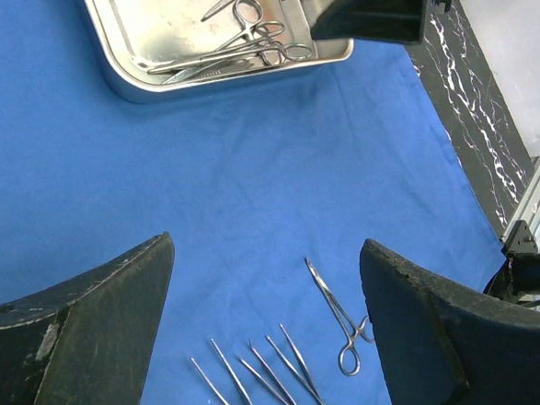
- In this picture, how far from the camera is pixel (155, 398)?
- 248 mm.
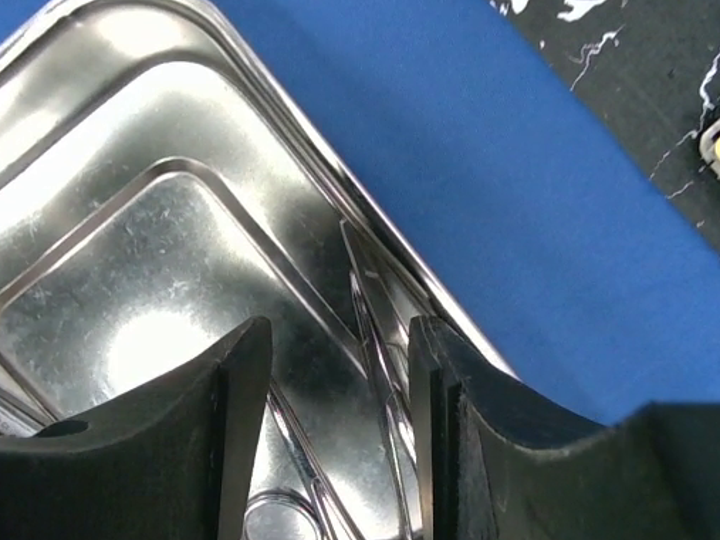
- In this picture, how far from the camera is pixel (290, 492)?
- 193 mm.
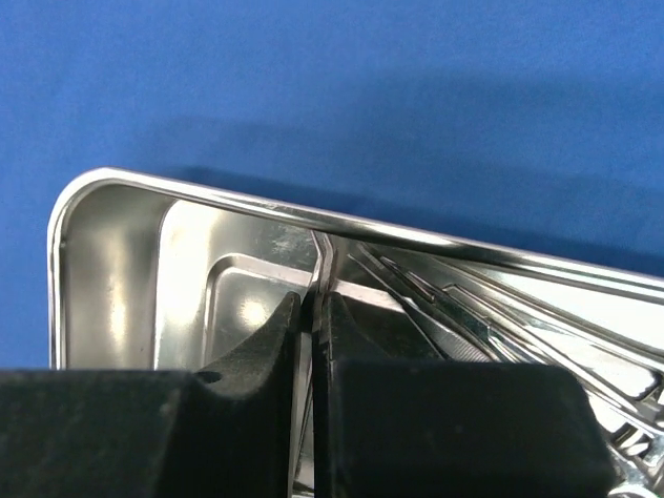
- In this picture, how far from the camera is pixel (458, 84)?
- 127 mm.
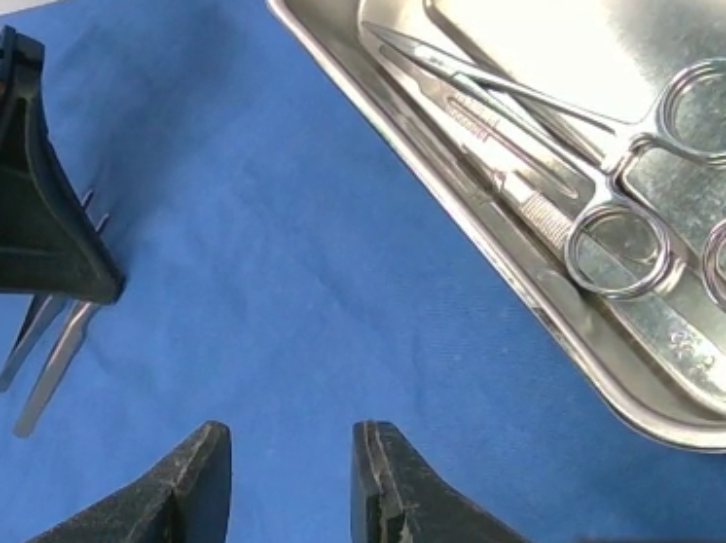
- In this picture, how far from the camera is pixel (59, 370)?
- 397 mm.
